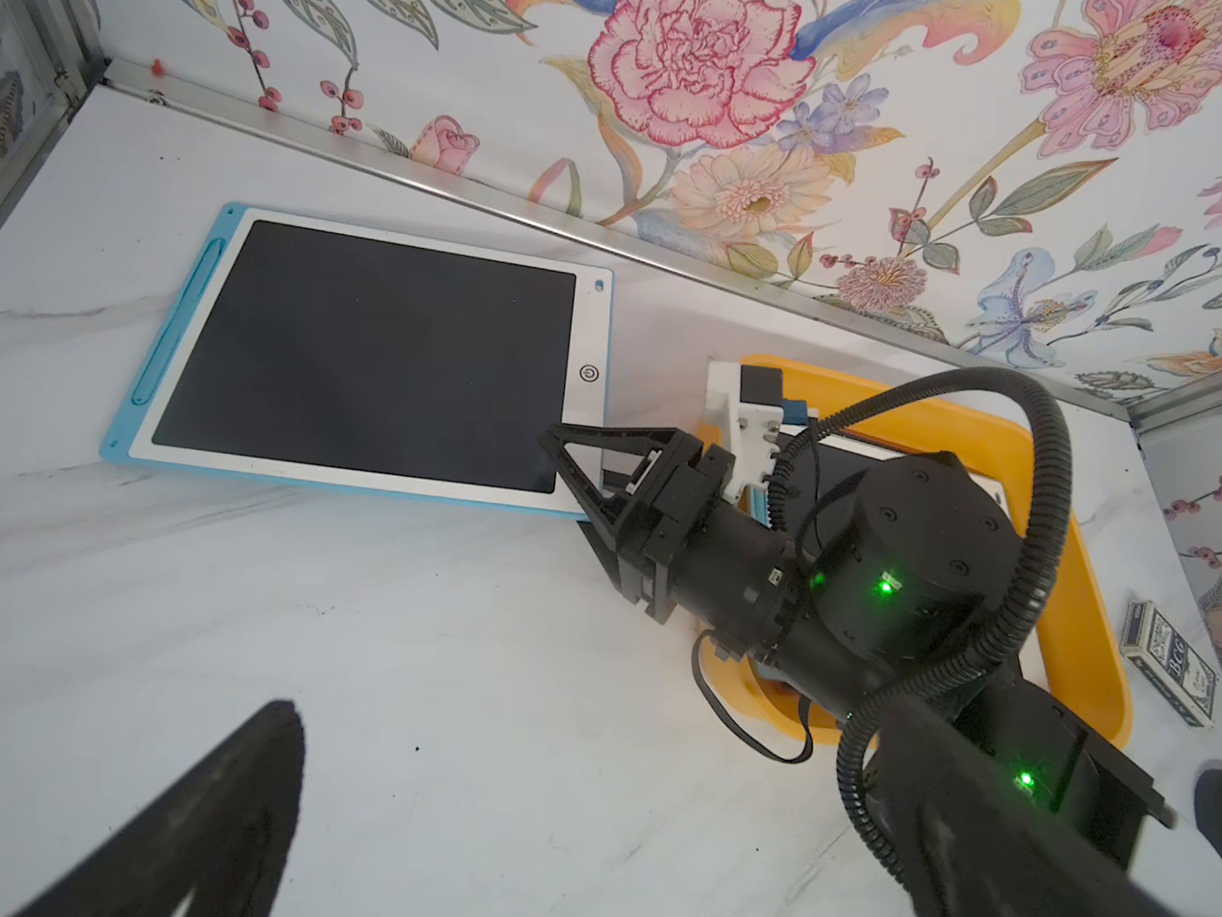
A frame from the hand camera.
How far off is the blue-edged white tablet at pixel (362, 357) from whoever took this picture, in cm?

~40.7 cm

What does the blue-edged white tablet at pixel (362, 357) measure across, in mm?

~190 mm

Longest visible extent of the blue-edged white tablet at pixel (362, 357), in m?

~0.298 m

